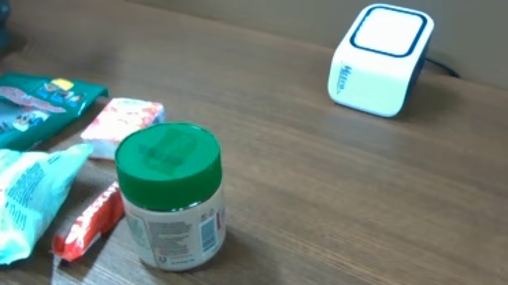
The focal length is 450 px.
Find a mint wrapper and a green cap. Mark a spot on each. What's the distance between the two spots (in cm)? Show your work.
Mint wrapper: at (15, 111), depth ≈ 42.7 cm
Green cap: at (167, 156), depth ≈ 27.4 cm
Difference across the image ≈ 19.7 cm
Depth difference = 42.7 - 27.4 = 15.3 cm
Straight-line distance = √(difference across the image² + depth difference²) = √(19.7² + 15.3²) = 24.9 cm
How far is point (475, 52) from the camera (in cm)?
57.8
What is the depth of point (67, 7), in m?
0.741
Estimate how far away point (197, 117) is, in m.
0.479
